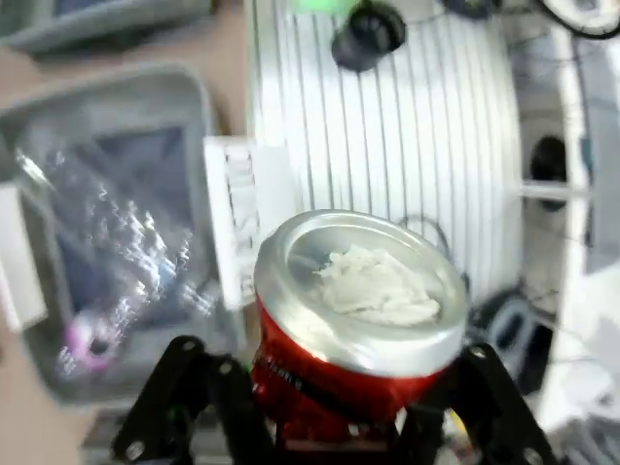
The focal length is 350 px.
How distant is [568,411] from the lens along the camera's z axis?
22.28 inches

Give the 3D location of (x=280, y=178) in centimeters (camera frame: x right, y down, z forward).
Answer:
(-2.8, -5.1, 33.0)

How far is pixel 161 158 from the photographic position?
13.37 inches

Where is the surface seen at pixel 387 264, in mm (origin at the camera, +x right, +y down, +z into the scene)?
(26, 10, 114)

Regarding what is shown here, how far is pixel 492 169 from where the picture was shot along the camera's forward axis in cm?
57.0

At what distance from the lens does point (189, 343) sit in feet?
0.37

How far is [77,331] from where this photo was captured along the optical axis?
285mm

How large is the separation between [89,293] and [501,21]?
82.5cm

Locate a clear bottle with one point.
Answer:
(125, 242)

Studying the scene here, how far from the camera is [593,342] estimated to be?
0.54 m

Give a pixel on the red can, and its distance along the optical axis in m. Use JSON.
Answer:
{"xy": [352, 290], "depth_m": 0.105}

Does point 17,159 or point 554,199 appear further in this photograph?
point 554,199

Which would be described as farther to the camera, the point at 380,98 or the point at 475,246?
the point at 475,246

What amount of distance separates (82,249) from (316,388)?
1.153ft

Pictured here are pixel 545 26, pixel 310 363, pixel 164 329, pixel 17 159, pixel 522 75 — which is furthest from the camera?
pixel 522 75

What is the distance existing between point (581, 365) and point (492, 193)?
425 millimetres

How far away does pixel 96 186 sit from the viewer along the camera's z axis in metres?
0.33

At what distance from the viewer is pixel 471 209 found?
57.2 cm

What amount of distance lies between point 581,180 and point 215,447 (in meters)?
0.68
